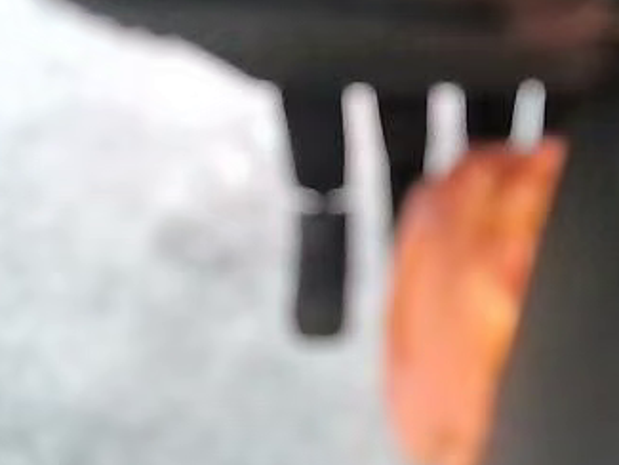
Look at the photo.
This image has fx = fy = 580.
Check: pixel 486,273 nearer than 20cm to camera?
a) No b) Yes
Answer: b
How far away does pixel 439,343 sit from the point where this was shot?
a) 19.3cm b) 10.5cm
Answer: b
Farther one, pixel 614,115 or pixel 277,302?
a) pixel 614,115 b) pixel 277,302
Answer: b
